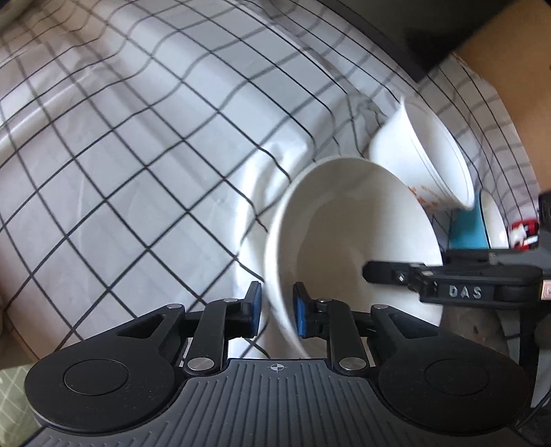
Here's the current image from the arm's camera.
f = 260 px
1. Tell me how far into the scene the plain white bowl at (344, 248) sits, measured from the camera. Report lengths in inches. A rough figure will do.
Looks like 8 inches.
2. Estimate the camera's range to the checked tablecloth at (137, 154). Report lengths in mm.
173 millimetres from the camera.
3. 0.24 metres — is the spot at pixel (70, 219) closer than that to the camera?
yes
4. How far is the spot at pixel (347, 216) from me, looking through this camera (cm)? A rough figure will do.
It's about 19 centimetres away.
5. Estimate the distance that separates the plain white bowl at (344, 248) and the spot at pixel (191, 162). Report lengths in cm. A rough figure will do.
It's about 14 centimetres.
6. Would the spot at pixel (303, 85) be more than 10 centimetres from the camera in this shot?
yes
